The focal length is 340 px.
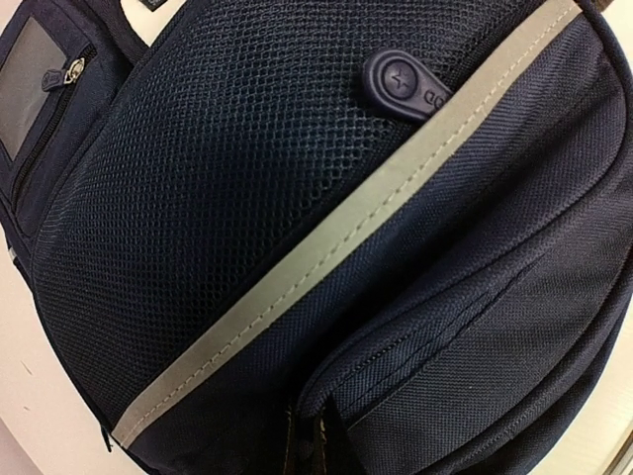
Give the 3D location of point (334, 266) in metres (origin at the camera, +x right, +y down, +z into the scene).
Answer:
(0.006, 0.008, 0.076)

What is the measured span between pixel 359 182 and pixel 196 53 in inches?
2.20

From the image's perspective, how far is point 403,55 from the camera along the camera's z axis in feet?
0.226

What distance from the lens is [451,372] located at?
0.104 meters

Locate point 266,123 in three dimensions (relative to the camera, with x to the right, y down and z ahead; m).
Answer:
(-0.010, -0.026, 0.078)

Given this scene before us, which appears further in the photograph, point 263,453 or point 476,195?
point 476,195

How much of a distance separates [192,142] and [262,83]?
24 millimetres

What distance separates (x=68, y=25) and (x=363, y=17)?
177 mm

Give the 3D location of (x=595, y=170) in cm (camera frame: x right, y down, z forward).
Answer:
(8.9, -1.9, 7.7)

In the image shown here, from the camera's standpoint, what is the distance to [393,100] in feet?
0.230

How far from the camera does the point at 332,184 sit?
77 millimetres

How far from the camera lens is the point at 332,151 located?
7.6 centimetres

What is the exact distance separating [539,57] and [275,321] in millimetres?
96

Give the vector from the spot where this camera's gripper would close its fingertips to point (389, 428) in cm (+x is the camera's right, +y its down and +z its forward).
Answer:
(2.8, 1.7, 0.8)

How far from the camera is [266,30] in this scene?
2.96 inches

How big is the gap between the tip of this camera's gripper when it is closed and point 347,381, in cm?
1.6

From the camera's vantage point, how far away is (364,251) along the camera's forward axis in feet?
0.250

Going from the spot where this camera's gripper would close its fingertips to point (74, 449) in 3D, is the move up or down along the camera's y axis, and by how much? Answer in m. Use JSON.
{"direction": "down", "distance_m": 0.187}

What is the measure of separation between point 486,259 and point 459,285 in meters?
0.010

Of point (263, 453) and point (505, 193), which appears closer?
point (263, 453)

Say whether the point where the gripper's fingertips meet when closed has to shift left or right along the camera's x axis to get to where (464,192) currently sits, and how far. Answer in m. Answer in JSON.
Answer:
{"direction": "right", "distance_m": 0.040}

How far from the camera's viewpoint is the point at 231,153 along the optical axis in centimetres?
8.0

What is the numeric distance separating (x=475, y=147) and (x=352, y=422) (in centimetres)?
9.0

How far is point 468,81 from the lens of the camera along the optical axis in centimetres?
6.9
